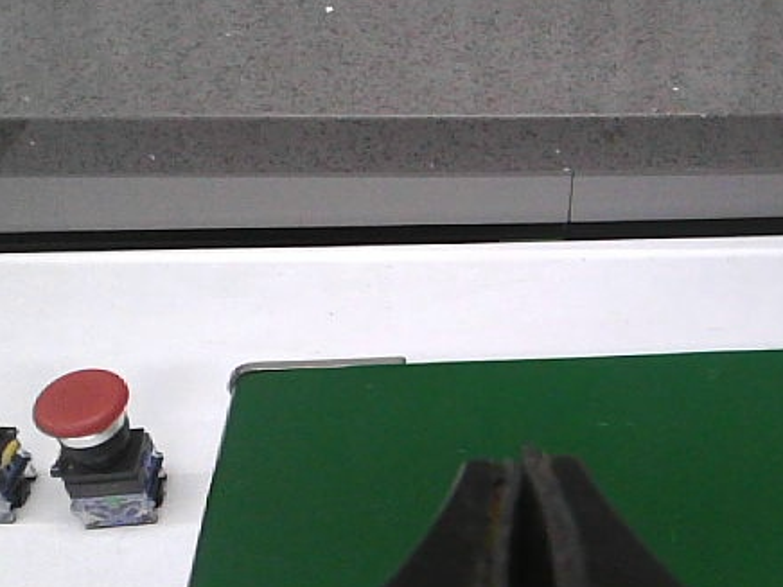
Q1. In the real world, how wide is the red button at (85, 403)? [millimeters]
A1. 38 millimeters.

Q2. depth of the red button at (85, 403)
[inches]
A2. 15.1 inches.

